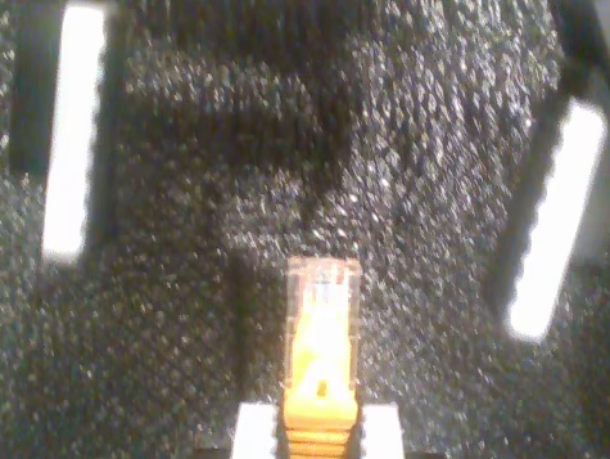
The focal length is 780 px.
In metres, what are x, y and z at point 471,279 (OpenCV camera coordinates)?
(0.091, 0.027, 0.422)

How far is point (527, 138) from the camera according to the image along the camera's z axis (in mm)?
433

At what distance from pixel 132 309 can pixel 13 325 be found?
0.189 ft

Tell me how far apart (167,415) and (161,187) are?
0.382 feet

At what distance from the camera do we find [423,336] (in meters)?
0.416

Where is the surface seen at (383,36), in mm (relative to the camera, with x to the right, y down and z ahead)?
(42, -104, 424)

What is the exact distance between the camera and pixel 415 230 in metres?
0.420

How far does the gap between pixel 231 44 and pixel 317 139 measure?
6.6 cm

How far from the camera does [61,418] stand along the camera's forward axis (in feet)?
1.280

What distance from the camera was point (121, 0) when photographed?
16.08 inches

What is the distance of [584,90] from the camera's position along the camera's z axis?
0.439 metres

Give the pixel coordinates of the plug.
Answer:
[324, 300]

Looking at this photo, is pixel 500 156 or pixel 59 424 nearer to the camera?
pixel 59 424

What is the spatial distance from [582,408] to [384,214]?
0.151 meters

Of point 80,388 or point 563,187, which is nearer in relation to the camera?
point 80,388

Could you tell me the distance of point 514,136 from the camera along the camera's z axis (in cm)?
43.2

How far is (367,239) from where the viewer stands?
0.417 meters
